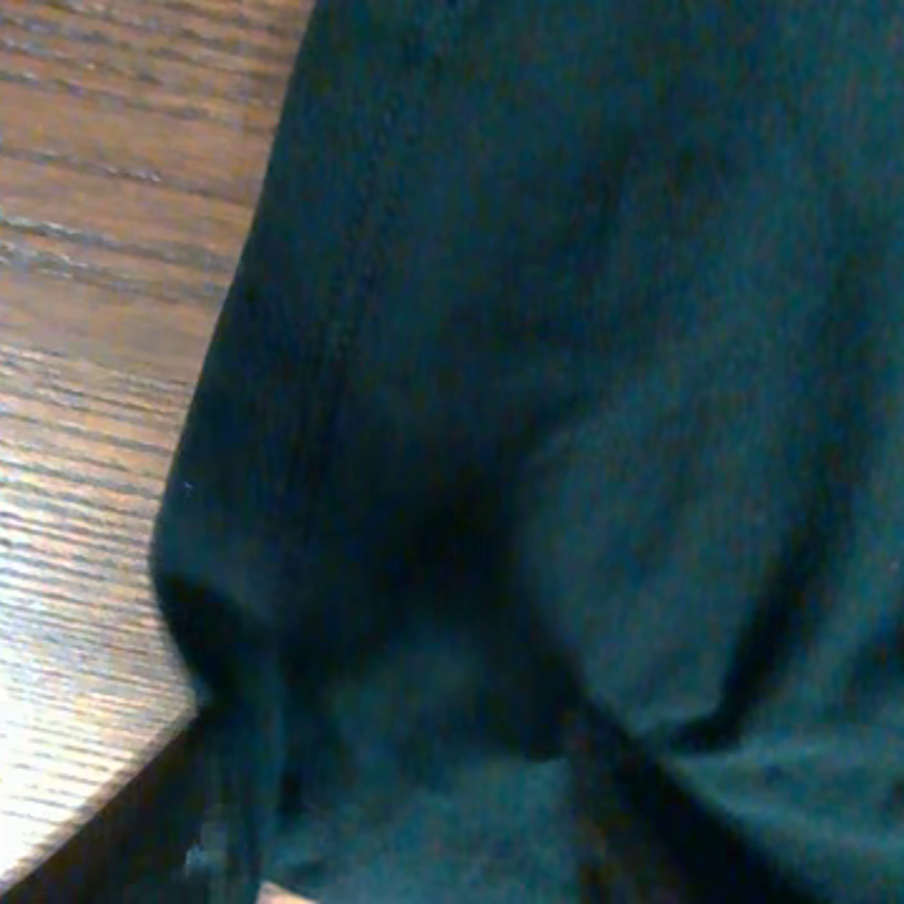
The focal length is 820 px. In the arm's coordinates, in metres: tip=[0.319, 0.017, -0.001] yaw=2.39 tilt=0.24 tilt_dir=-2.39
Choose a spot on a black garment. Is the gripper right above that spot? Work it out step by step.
Black garment: at (696, 438)
Going straight down, the gripper lands at: (397, 713)
Offset right in the picture: about 0.034 m
Offset up in the picture: about 0.035 m
Picture right, in the arm's axes = (cos(yaw), sin(yaw)) = (cos(2.39), sin(2.39)) = (-0.731, 0.683)
Picture up, in the arm's axes = (-sin(yaw), cos(yaw)) = (-0.683, -0.731)
Move = offset right * picture right + offset up * picture up = 0.034 * (-0.731, 0.683) + 0.035 * (-0.683, -0.731) = (-0.049, -0.002) m
New position = tip + move = (0.319, 0.017) + (-0.049, -0.002) = (0.270, 0.015) m
Distance to move = sqrt((-0.049)^2 + (-0.002)^2) = 0.049 m
Lined up (within 0.02 m)? 0.049 >= 0.02, so no
